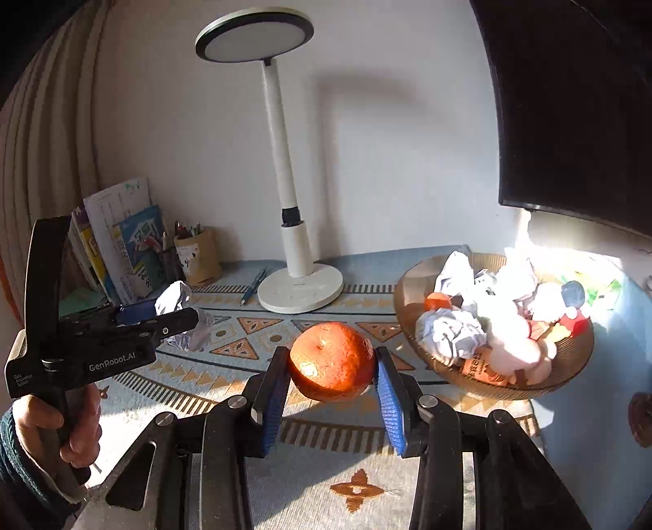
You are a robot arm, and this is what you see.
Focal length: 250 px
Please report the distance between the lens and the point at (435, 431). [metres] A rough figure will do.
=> 0.06 m
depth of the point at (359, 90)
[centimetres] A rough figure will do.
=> 35 cm
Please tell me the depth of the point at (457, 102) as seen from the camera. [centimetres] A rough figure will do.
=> 32 cm
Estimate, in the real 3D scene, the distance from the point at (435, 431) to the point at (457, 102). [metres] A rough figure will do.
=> 0.50 m
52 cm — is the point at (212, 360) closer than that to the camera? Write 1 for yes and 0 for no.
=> 1
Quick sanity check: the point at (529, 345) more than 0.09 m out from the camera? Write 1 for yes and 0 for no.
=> 1
